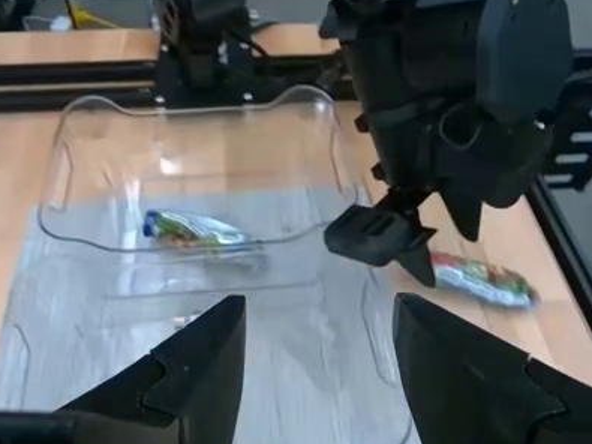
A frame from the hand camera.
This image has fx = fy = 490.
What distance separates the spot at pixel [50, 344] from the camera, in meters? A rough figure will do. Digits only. 0.42
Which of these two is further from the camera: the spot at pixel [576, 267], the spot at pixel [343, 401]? spot at pixel [576, 267]
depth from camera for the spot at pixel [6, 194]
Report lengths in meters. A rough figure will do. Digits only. 0.52
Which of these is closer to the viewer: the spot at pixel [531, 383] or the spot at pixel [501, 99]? spot at pixel [531, 383]
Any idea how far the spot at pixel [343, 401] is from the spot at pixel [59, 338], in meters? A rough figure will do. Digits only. 0.26
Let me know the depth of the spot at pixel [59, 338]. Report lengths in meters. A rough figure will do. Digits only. 0.42
